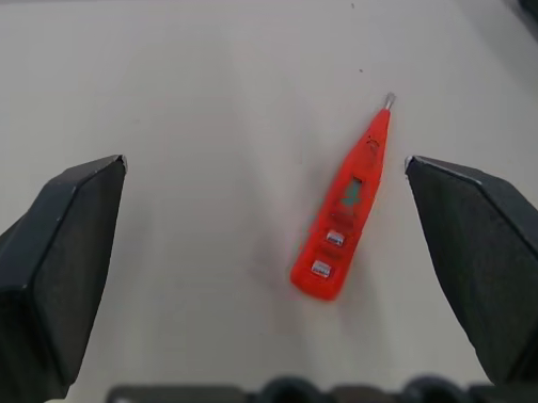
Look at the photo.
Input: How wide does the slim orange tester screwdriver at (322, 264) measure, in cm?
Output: 1.8
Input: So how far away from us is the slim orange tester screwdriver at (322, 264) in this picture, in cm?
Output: 15.3
